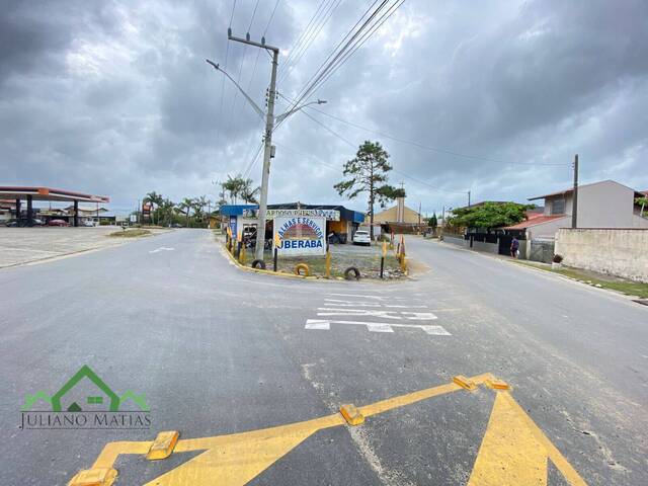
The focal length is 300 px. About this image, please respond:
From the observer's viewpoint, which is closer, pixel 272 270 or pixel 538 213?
pixel 272 270

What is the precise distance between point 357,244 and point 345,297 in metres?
24.1

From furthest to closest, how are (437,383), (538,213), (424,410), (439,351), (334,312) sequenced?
1. (538,213)
2. (334,312)
3. (439,351)
4. (437,383)
5. (424,410)

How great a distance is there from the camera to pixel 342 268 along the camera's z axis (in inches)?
561

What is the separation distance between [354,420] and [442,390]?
1245 millimetres

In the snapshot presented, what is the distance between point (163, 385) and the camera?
3303 millimetres

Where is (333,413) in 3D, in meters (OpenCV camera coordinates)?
(0.09, 1.64, 2.90)

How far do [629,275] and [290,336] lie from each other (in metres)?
18.6

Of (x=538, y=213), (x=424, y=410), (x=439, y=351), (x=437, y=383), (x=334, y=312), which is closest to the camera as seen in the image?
(x=424, y=410)

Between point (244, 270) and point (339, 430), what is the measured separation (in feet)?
33.5

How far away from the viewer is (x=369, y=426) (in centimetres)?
272

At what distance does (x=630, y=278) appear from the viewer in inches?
584

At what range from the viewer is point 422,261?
62.5 feet

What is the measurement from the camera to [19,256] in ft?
46.4

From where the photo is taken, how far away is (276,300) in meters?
7.40

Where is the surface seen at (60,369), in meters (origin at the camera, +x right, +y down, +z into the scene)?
(-3.11, 1.48, 3.56)

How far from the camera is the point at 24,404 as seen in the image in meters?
2.89

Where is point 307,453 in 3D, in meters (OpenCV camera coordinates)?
(-0.13, 1.65, 2.38)

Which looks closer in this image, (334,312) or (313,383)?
(313,383)

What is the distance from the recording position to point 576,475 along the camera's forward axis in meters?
2.26

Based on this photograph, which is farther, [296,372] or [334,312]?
[334,312]

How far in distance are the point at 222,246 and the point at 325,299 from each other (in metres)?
18.0

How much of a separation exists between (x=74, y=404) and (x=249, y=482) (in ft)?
6.80
